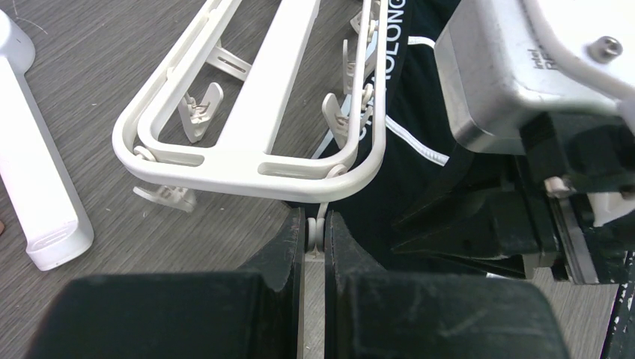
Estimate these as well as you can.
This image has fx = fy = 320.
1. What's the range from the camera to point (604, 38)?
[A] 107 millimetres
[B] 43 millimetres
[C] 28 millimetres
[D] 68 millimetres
D
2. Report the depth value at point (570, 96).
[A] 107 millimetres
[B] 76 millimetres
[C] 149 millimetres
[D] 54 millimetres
B
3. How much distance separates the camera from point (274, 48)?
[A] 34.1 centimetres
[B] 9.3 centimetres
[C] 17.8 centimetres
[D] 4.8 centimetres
C
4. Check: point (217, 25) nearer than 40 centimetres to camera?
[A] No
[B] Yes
B
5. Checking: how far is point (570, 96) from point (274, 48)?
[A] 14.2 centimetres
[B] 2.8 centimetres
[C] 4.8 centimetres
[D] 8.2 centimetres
A
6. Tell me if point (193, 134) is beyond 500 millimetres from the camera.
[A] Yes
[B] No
B
